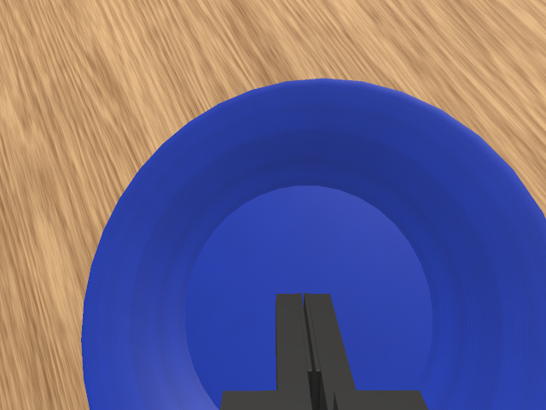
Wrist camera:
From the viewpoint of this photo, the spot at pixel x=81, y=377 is 20.5 cm away.
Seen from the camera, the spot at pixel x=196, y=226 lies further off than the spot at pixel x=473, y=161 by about 4.9 cm.
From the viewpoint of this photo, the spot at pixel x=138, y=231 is 19.3 cm away.
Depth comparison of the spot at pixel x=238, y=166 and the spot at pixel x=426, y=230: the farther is the spot at pixel x=238, y=166.
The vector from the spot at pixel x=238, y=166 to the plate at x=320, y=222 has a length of 4.4 cm.
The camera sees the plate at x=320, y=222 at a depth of 17.7 cm.
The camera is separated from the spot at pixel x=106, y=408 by 17.3 cm.
